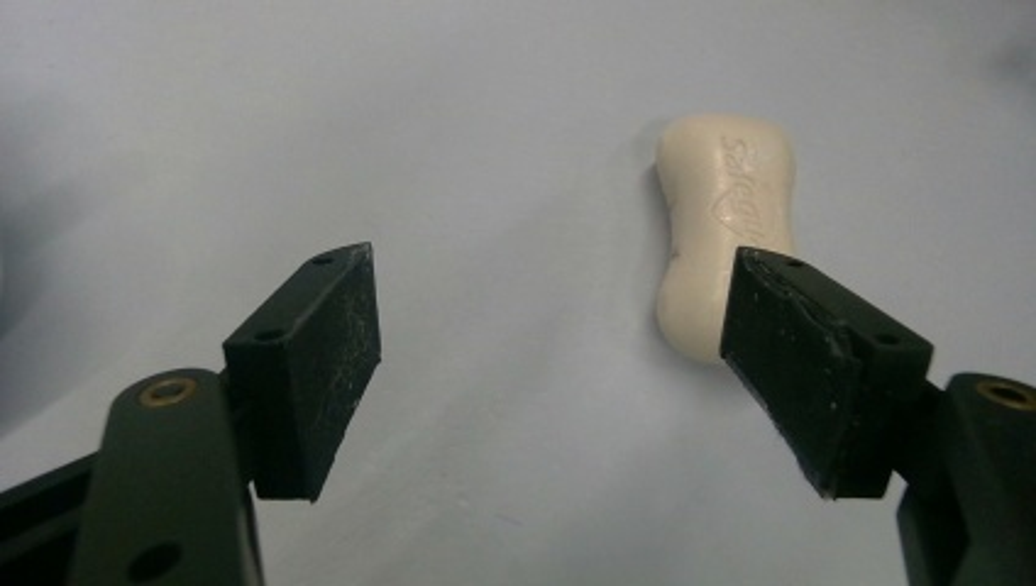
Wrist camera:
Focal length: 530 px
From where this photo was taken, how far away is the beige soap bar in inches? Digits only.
7.0
